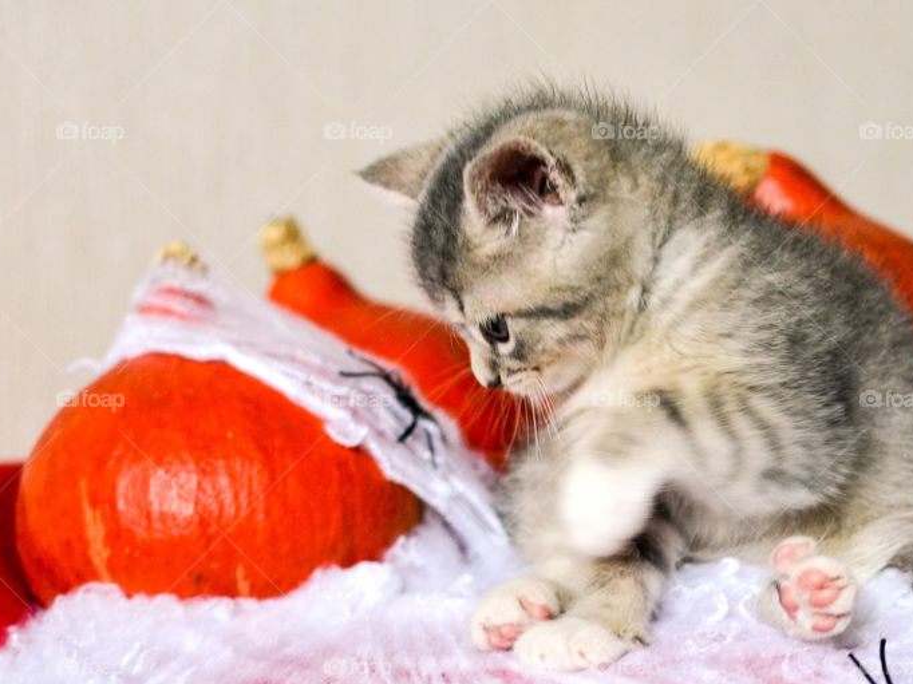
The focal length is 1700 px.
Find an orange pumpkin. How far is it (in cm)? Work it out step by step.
Pixel: (197, 487)
Edges: (20, 483), (418, 499)
Size in pixels = sqrt((418 - 20)**2 + (499 - 483)**2) = 398 px
Actual size ~ 12.0 cm
Depth = focal length * actual size / size in pixels = 1700 * 12.0 / 398 = 51.3 cm
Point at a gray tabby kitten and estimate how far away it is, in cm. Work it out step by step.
Pixel: (672, 380)
Edges: (455, 127), (857, 589)
Size in pixels = sqrt((857 - 455)**2 + (589 - 127)**2) = 612 px
Actual size ~ 18.9 cm
Depth = focal length * actual size / size in pixels = 1700 * 18.9 / 612 = 52.5 cm
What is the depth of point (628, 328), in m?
0.528
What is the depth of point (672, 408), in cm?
49.9
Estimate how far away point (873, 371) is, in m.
0.553
